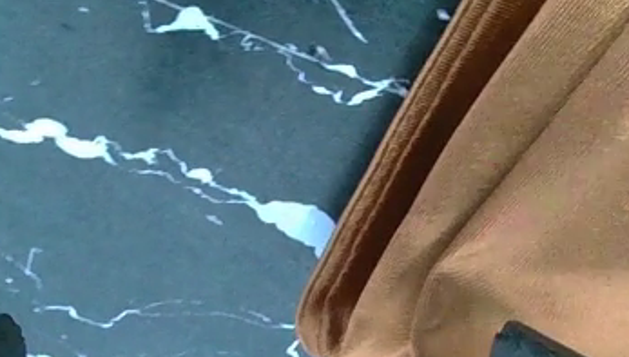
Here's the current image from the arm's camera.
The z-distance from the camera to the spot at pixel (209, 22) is 14.6 centimetres.
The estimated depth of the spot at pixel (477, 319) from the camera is 17.3 centimetres.
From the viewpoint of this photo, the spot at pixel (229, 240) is 17.7 centimetres away.
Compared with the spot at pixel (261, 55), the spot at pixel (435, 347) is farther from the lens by 2.7 centimetres.
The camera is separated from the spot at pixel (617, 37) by 13.4 centimetres.
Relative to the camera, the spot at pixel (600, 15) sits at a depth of 13.1 centimetres.
